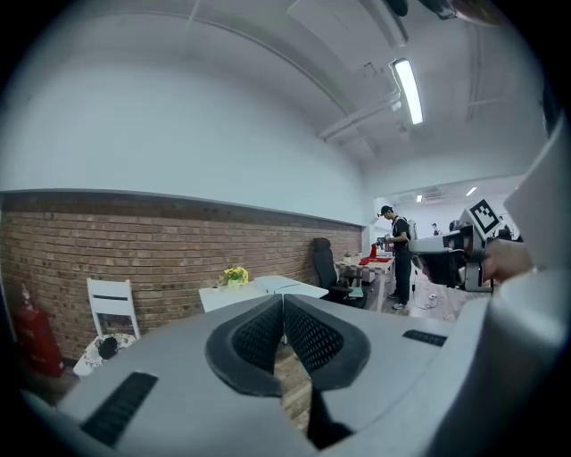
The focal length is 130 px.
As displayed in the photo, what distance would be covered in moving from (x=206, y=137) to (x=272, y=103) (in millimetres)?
1070

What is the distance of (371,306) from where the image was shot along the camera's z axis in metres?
1.838

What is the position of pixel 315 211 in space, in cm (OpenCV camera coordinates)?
(40.6, -20.1, 162.0)

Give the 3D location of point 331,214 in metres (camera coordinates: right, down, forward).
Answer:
(0.704, -0.196, 1.858)

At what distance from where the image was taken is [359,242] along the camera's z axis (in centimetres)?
284.4

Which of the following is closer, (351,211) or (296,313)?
(296,313)

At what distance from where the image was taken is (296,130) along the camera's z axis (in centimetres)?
155.4

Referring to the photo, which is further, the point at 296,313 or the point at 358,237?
the point at 358,237

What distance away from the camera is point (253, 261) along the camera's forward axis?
120.7cm

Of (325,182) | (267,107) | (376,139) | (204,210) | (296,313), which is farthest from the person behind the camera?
(376,139)

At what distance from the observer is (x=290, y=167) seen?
141.1cm

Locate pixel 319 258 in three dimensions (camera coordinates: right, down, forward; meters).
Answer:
(0.453, 0.366, 1.574)

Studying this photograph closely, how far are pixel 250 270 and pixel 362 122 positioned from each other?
2445mm

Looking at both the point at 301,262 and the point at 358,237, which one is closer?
the point at 301,262

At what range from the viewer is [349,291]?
4.005 feet

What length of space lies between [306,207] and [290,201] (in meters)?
0.249

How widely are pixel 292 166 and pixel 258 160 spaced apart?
17.19 inches

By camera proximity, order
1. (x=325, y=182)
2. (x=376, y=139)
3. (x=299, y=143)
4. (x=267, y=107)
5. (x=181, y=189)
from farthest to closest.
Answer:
(x=376, y=139) → (x=325, y=182) → (x=299, y=143) → (x=267, y=107) → (x=181, y=189)

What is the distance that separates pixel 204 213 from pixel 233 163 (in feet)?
1.524

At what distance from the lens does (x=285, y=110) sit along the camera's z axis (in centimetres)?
146.6

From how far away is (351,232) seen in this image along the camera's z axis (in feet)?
8.511

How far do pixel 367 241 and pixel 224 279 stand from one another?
3.093m

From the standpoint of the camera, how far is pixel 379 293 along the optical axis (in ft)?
4.786
